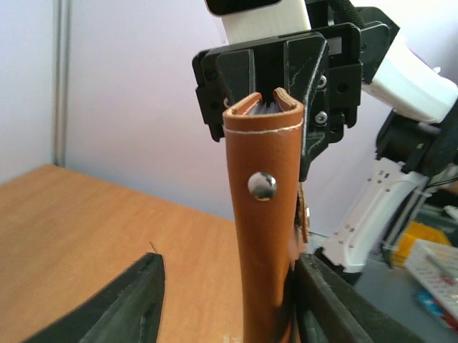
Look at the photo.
Does the round metal stud at 261,182 fall outside a 8.9 cm radius around the gripper's fingertips?
1: No
2: Yes
Answer:
1
Is the leather at 262,142 located at a straight-line distance greater than 4.2 cm from the gripper's fingertips?
1: No
2: Yes
Answer:
2
